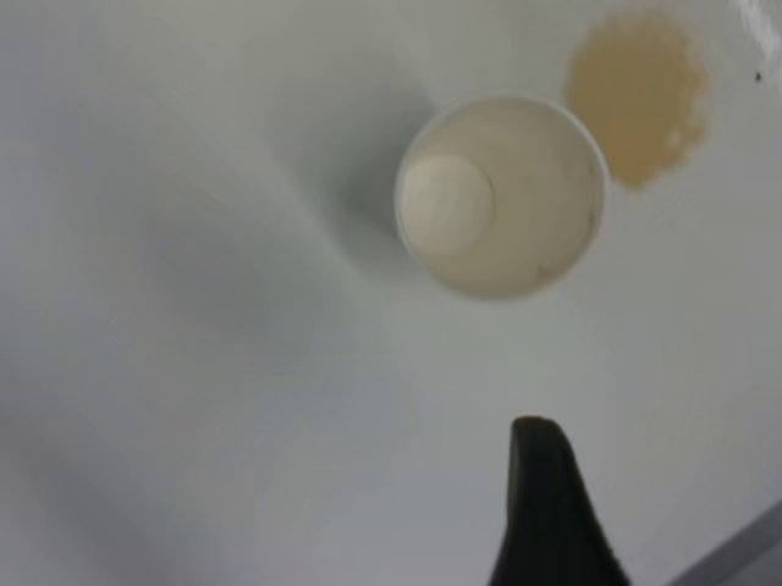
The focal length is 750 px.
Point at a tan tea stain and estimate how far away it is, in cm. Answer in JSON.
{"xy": [638, 98], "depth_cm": 44.6}
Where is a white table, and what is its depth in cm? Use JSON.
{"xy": [183, 366], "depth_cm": 41.3}
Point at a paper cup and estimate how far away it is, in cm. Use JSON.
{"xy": [500, 198], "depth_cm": 42.3}
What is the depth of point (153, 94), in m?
0.40
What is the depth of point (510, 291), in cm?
38.3
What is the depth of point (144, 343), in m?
0.41
